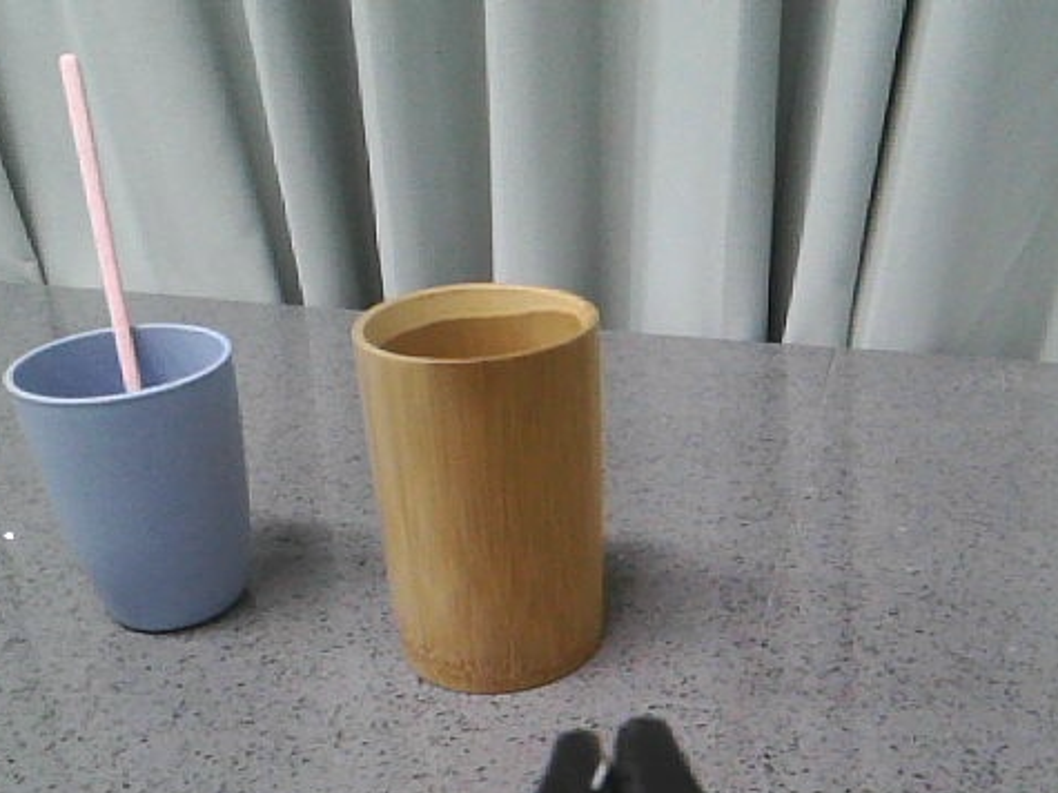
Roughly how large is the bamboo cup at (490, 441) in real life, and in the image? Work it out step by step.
Actual span: about 14.7 cm
Opposite edges: (470, 286), (524, 687)
Span in the image = sqrt((524 - 470)^2 + (687 - 286)^2) = 405 px
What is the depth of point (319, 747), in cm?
37.3
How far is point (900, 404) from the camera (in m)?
0.623
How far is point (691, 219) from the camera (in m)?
0.698
